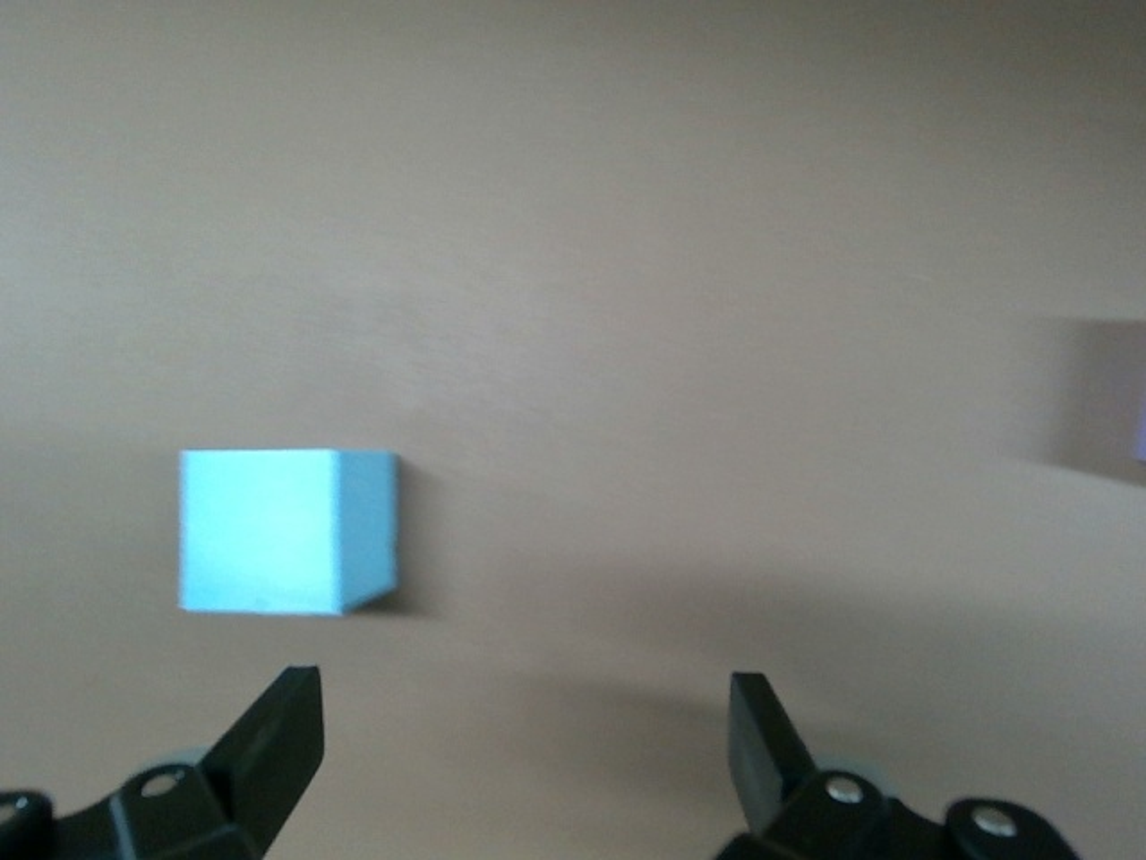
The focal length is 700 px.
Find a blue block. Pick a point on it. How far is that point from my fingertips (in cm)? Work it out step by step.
Where the fingertips would meet: pixel (531, 685), depth ≈ 16.4 cm
Blue block: pixel (289, 533), depth ≈ 24.9 cm
Forward = object depth - fingertip depth = 24.9 - 16.4 = 8.5 cm
Right of the fingertips ≈ -9.3 cm
Down from the fingertips ≈ -2.4 cm
Total distance = √(forward² + right² + down²) = √(8.5² + (-9.3)² + (-2.4)²) = 12.8 cm
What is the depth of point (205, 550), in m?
0.25
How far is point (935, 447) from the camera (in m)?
0.29
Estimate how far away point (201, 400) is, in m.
0.32
